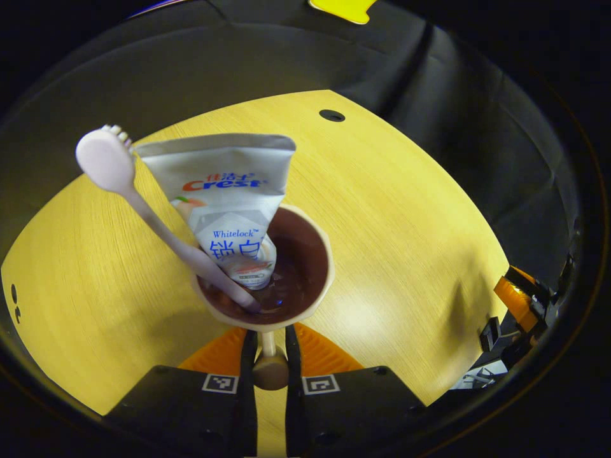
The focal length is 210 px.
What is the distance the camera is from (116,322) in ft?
0.422

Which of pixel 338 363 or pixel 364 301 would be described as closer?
pixel 338 363

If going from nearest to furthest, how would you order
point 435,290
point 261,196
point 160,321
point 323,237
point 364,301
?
point 261,196, point 323,237, point 160,321, point 364,301, point 435,290

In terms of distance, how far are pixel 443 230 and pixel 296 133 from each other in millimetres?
308

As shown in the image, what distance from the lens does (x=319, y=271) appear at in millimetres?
116

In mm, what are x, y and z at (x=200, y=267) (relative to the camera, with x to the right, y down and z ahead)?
(-48, 20, 82)

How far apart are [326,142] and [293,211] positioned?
0.260 metres

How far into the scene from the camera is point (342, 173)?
287 millimetres

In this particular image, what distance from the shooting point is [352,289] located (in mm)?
209

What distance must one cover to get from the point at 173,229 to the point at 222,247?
0.503 feet

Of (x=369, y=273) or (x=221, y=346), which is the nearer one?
(x=221, y=346)

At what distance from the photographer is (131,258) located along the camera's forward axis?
0.167 metres

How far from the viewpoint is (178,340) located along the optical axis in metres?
0.145

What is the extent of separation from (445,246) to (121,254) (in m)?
0.457

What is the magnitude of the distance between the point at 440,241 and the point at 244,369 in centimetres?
32.7

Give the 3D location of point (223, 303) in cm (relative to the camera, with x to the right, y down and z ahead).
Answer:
(-4.4, 4.7, 9.9)

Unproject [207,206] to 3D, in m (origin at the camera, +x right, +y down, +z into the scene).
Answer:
(-0.037, -0.010, 0.070)

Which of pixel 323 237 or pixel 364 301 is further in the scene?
pixel 364 301

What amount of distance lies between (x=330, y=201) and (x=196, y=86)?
296 millimetres

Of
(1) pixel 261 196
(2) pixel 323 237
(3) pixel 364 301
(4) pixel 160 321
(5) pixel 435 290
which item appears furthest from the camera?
(5) pixel 435 290

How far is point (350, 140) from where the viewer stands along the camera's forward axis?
0.337m

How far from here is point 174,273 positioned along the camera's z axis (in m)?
0.175

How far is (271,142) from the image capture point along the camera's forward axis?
5.6 cm
